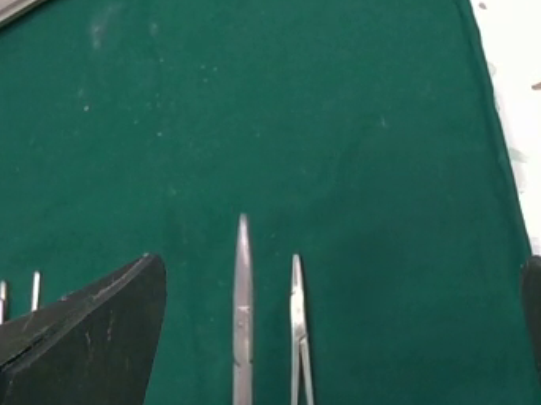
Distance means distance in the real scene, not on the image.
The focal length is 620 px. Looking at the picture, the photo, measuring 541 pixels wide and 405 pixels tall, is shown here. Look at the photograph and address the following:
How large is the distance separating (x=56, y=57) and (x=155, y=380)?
21.8 centimetres

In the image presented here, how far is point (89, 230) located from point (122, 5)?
5.65 inches

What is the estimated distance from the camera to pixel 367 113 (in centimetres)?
32.6

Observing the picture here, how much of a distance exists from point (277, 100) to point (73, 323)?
258 millimetres

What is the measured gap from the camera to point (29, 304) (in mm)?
395

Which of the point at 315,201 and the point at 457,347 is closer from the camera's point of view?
the point at 457,347

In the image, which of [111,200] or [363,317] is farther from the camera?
[111,200]

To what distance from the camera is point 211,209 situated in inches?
13.96

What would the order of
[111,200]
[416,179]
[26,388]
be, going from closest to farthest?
1. [26,388]
2. [416,179]
3. [111,200]

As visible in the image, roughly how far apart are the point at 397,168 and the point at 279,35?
4.20 inches

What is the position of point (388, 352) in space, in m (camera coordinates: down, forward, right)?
(0.073, 0.300, 0.058)

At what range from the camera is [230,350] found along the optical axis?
0.34 m

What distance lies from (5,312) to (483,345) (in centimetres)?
28.5

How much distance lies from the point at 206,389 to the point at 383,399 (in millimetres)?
96

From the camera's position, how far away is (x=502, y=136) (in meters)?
0.29

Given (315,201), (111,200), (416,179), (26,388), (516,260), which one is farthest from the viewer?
(111,200)

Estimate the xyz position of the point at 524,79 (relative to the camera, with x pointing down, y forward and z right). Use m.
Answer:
(-0.061, 0.296, 0.126)

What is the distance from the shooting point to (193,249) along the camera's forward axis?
1.165 feet

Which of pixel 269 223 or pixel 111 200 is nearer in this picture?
pixel 269 223

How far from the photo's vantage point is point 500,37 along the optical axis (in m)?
0.30

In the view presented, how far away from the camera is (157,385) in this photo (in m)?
0.35

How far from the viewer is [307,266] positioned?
325 mm

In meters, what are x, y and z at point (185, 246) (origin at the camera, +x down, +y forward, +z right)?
(0.024, 0.358, -0.046)
